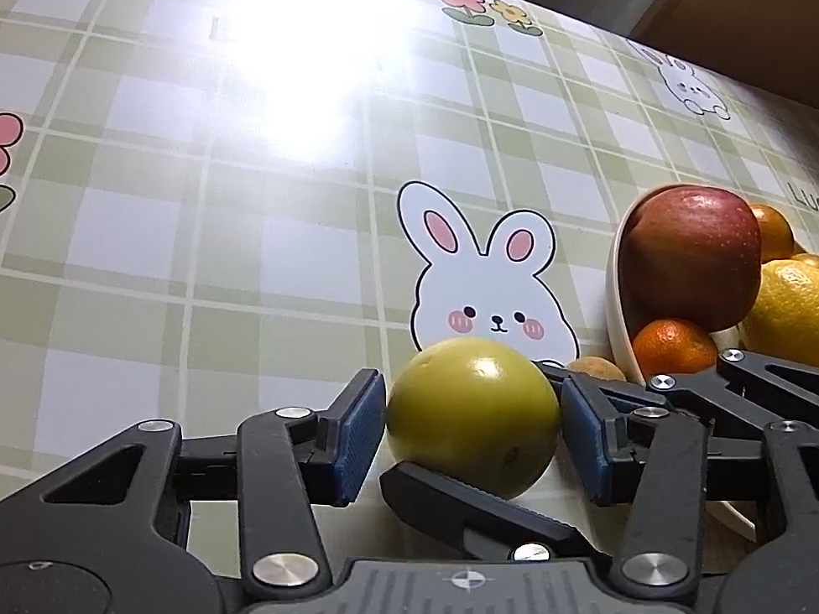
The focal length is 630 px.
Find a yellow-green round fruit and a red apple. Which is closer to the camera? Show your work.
Yellow-green round fruit: at (473, 412), depth ≈ 14.2 cm
Red apple: at (692, 259), depth ≈ 23.8 cm
Compare the depths: 14.2 < 23.8
Closer to the camera: yellow-green round fruit
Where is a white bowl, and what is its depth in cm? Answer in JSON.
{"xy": [618, 306], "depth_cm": 23.0}
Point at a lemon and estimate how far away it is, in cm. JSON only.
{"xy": [800, 318], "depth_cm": 24.8}
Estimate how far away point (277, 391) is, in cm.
18.0
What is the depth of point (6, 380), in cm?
13.9
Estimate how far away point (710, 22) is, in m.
0.626
